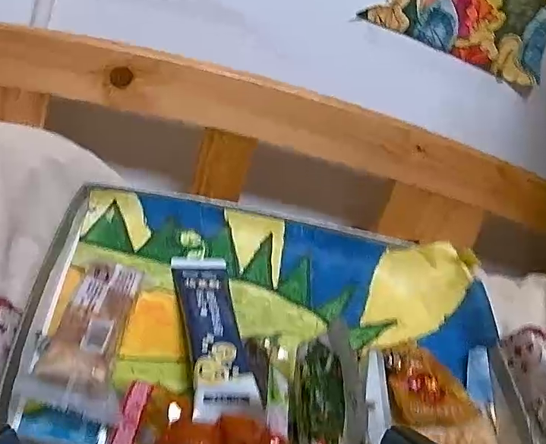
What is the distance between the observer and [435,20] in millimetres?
569

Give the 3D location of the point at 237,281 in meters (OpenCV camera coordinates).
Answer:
(-0.029, 0.049, 0.459)

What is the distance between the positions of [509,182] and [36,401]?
1.655 ft

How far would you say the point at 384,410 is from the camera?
33.1 centimetres

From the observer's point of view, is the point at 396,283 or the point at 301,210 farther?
the point at 301,210

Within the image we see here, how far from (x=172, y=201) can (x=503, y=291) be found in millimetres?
331

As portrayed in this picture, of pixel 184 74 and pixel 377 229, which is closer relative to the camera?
pixel 184 74

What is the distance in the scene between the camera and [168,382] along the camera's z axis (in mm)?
357

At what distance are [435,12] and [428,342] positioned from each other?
13.62 inches

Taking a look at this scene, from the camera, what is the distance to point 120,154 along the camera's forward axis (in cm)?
50.0

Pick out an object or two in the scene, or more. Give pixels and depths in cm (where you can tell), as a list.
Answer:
- tray (44, 298): 36.4 cm
- blue packet (209, 320): 39.2 cm
- clear-wrapped biscuit pack (87, 328)

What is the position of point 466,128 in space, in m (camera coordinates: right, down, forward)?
(0.223, -0.111, 0.618)

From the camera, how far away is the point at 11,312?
360 mm

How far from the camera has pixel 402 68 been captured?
1.903ft

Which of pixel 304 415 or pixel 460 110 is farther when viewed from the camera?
pixel 460 110

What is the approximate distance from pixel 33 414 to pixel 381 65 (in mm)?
473

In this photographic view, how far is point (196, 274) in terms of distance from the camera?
0.442 meters

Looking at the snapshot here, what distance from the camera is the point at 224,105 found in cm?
49.0
